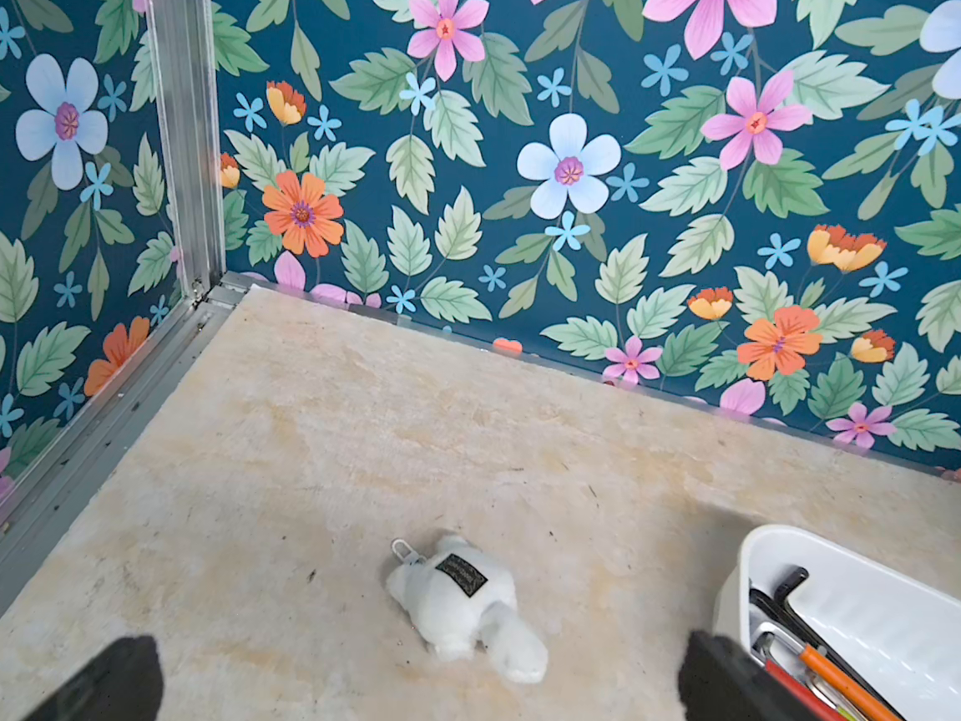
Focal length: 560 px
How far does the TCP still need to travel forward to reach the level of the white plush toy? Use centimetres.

17.9 cm

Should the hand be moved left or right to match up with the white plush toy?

right

